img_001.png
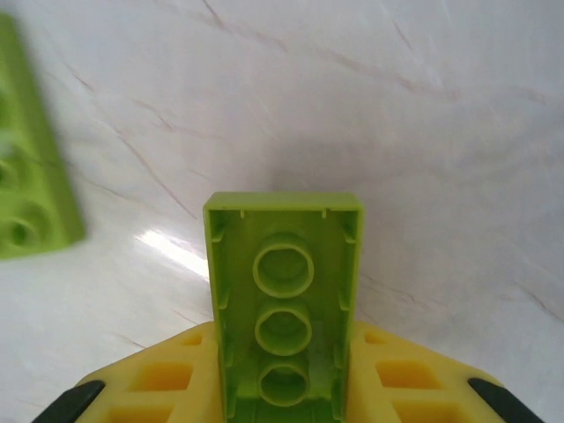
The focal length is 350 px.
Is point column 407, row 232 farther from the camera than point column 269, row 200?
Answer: yes
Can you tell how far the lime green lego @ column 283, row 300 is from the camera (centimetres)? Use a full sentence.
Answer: Measured from the camera, the lime green lego @ column 283, row 300 is 8.1cm away.
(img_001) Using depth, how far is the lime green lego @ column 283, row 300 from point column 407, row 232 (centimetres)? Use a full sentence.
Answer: The real-world distance between the lime green lego @ column 283, row 300 and point column 407, row 232 is approximately 3.8cm.
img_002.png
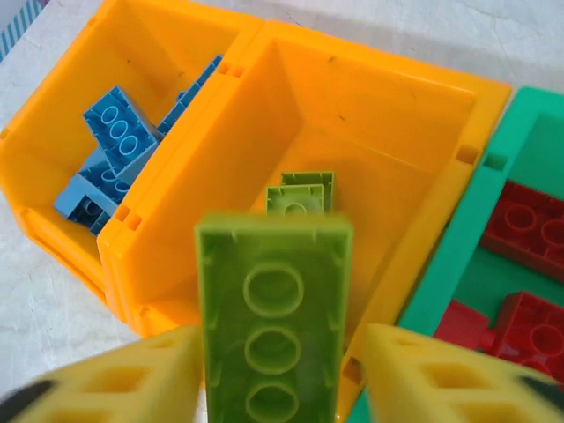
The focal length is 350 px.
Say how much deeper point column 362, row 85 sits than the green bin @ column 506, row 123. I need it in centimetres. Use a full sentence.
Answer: The depth gap between the green bin @ column 506, row 123 and the farther point column 362, row 85 is 4.0cm.
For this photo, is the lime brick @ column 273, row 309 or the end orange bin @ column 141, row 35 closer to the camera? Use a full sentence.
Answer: Comparing how far the lime brick @ column 273, row 309 and the end orange bin @ column 141, row 35 are from the camera, the nearer is the lime brick.
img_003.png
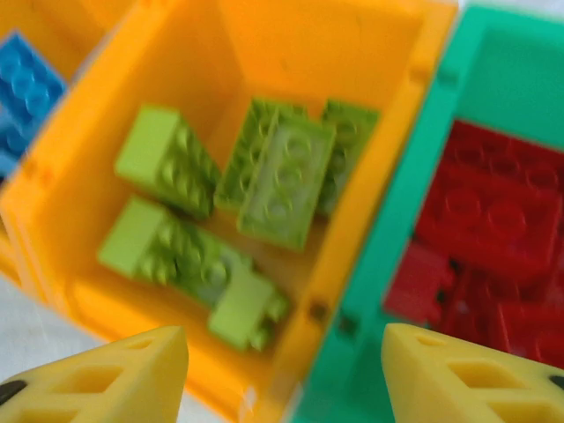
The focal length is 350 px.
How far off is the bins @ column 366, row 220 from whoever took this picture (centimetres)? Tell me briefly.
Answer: The camera depth at the bins @ column 366, row 220 is 10.8cm.
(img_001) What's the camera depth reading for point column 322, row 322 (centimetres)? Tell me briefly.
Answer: Measured from the camera, point column 322, row 322 is 8.4cm away.
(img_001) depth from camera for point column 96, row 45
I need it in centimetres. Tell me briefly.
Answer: The depth of point column 96, row 45 is 9.0cm.
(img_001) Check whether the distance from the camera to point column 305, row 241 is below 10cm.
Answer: yes
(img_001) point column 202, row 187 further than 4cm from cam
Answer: yes
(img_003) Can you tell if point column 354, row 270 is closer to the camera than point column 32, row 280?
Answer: yes
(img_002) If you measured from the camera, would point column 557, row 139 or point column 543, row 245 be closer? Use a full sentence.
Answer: Comparing how far point column 557, row 139 and point column 543, row 245 are from the camera, the nearer is point column 557, row 139.
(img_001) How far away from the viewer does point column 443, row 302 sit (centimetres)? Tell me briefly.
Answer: Measured from the camera, point column 443, row 302 is 9.6cm away.
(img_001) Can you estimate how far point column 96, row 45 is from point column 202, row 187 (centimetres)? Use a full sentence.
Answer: From point column 202, row 187 to point column 96, row 45 it is 4.6cm.
